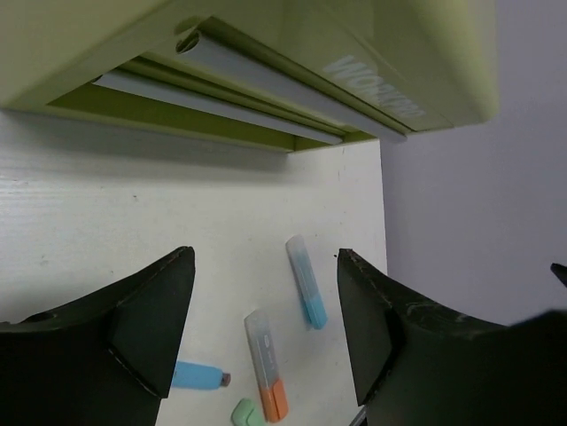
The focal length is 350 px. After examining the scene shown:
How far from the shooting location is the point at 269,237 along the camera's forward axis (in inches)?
14.58

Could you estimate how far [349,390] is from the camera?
51.6 cm

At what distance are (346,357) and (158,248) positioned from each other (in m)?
0.369

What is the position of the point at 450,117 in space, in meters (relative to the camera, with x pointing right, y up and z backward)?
(0.132, 0.075, -0.262)

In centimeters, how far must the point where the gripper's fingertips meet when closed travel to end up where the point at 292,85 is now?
8.2

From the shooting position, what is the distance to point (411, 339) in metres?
0.067

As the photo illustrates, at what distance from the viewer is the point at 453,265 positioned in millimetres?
640

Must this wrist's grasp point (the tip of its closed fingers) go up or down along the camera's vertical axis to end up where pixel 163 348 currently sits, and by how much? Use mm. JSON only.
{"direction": "down", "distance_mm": 25}

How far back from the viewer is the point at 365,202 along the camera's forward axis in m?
0.590

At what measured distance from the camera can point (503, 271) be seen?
1.955 ft

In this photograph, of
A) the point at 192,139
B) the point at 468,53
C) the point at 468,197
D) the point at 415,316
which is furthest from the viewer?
the point at 468,197

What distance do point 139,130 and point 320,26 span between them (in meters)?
0.173

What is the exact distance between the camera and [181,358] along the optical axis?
27.2 cm

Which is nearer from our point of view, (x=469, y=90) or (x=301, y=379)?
(x=469, y=90)

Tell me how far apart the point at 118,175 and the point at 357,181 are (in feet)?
1.337

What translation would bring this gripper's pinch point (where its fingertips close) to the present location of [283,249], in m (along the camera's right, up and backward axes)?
(0.013, -0.021, -0.241)

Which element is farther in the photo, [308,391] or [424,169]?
[424,169]

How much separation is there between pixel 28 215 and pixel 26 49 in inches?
3.40

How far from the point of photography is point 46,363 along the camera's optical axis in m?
0.056

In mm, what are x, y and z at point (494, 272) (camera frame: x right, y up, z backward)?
(381, -97, -603)

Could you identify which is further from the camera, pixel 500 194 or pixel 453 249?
pixel 453 249

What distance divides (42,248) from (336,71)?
0.186m

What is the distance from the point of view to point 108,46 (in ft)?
0.404

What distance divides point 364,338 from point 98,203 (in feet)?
0.626

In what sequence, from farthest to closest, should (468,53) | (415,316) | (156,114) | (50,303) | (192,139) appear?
1. (192,139)
2. (156,114)
3. (50,303)
4. (468,53)
5. (415,316)

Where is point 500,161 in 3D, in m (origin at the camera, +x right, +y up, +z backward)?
(0.381, 0.094, -0.585)

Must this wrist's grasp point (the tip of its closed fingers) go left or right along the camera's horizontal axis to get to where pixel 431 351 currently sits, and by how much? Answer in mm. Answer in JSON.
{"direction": "right", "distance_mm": 31}
